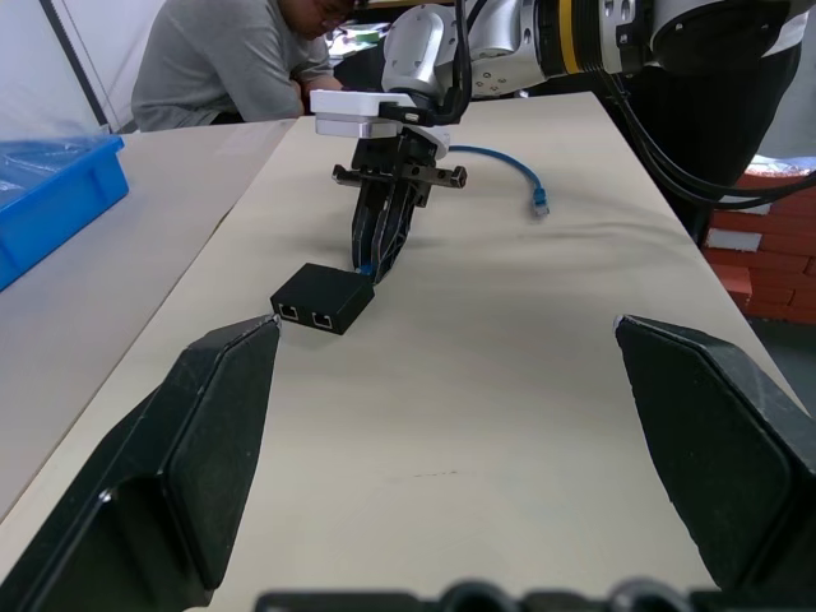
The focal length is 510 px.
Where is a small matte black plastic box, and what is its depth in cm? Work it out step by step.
Pixel: (324, 298)
Opposite edges: (281, 287), (363, 308)
Apparent size = sqrt((363 - 281)^2 + (308 - 287)^2) = 85 px
Physical size: about 5.8 cm
Distance = focal length * physical size / apparent size = 510 * 5.8 / 85 = 34.8 cm
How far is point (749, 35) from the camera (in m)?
0.27
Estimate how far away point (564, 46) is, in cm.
30.8
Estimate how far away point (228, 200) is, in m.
0.50
